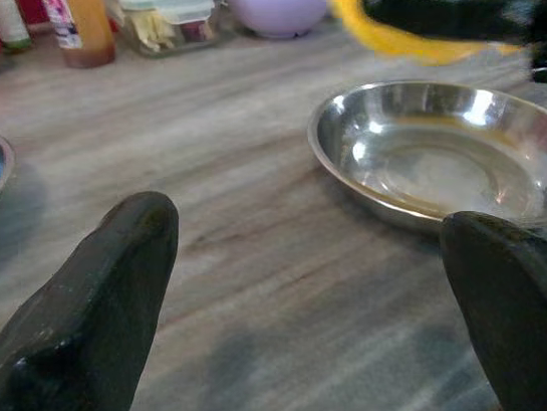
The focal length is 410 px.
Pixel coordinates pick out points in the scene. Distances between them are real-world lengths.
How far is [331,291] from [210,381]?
6.5 cm

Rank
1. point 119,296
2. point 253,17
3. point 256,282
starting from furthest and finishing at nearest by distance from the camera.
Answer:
point 253,17 > point 256,282 > point 119,296

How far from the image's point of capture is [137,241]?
75mm

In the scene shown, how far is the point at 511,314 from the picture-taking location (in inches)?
2.83

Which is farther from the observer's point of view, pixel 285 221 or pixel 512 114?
pixel 512 114

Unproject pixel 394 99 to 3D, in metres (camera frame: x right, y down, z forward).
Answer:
(0.085, -0.074, 0.279)

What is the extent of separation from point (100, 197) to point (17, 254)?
54 millimetres

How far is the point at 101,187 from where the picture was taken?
25.4cm

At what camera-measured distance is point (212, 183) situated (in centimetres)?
25.2

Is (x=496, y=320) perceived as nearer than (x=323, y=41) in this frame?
Yes

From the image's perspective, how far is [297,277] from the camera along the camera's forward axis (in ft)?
0.63

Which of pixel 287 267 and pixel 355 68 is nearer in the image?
pixel 287 267

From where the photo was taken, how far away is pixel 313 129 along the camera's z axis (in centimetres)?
23.9

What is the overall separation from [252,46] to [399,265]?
344 millimetres

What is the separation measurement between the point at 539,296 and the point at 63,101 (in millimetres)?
382

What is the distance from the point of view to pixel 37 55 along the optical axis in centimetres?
44.2

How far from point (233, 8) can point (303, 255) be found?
356mm

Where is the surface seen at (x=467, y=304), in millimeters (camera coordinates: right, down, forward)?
(42, 22, 88)

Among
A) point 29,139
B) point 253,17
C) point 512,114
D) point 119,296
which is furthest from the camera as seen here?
point 253,17

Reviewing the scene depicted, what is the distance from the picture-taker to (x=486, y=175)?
242mm

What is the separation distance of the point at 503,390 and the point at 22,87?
434 mm

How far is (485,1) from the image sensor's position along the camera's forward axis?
0.13 meters

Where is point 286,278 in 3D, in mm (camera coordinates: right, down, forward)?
(6, 34, 191)
